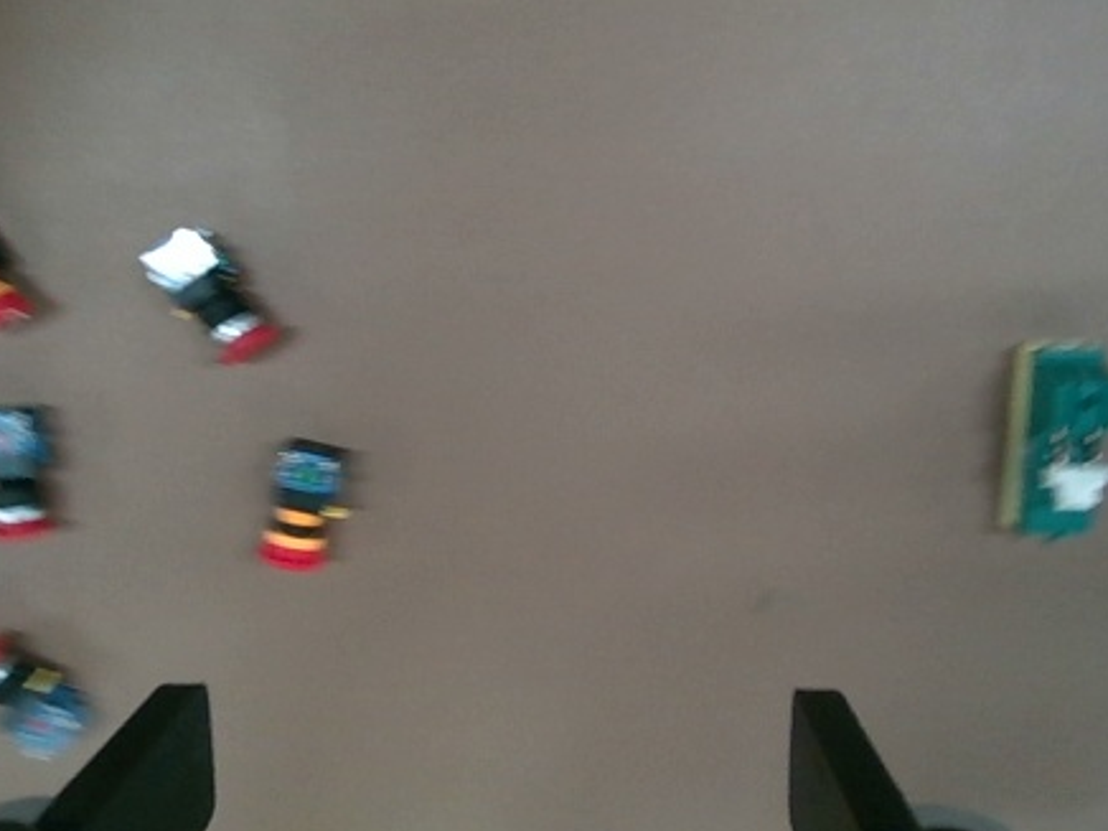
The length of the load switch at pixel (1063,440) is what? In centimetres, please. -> around 12.6 centimetres
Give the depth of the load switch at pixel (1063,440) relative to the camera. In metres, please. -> Depth: 0.601 metres.
